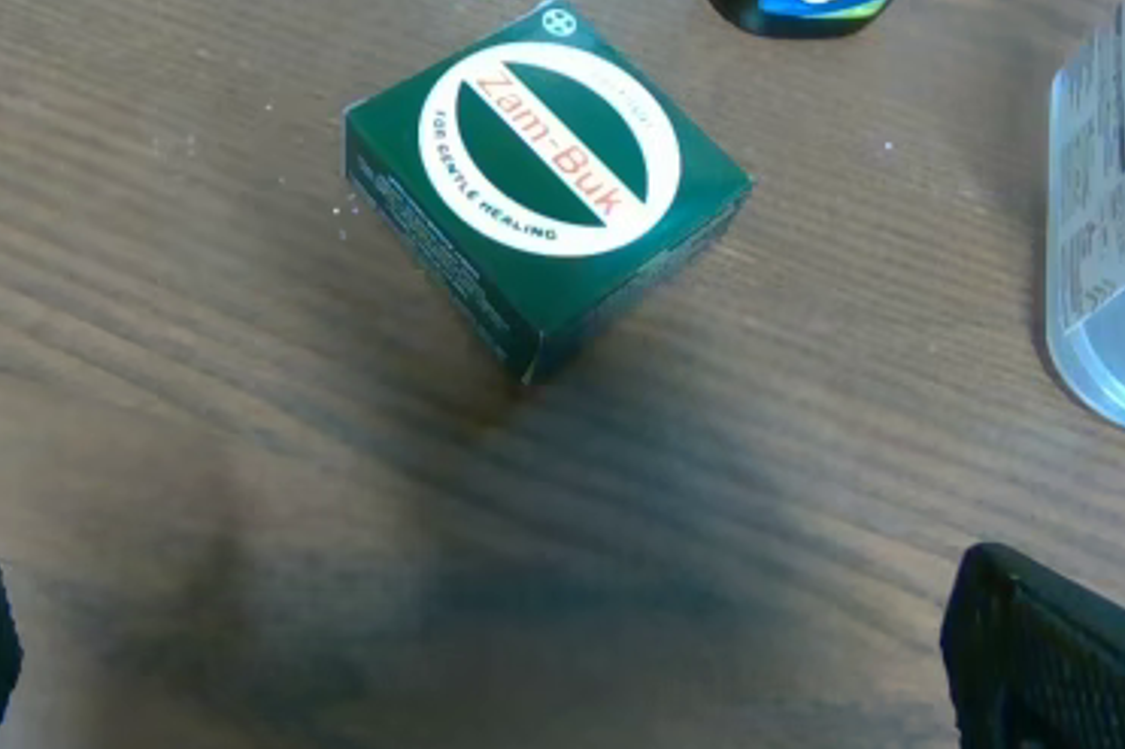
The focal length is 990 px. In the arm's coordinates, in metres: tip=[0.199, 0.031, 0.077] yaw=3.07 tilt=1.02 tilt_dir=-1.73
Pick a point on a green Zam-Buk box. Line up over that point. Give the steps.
Green Zam-Buk box: pixel (553, 189)
Going straight down, the gripper lands at: (377, 720)
Gap right in the image ≈ 0.029 m
Gap up in the image ≈ 0.098 m
Image right, in the arm's axes = (cos(yaw), sin(yaw)) = (cos(3.07), sin(3.07)) = (-0.997, 0.072)
Image up, in the arm's axes = (-sin(yaw), cos(yaw)) = (-0.072, -0.997)
Move = gap right × image right + gap up × image up = 0.029 × (-0.997, 0.072) + 0.098 × (-0.072, -0.997) = (-0.036, -0.096) m
Target = tip + move = (0.199, 0.031) + (-0.036, -0.096) = (0.163, -0.065) m
Distance to move = √((-0.036)² + (-0.096)²) = 0.103 m
Already lined up (within 0.02 m)? 0.103 ≥ 0.02, so no
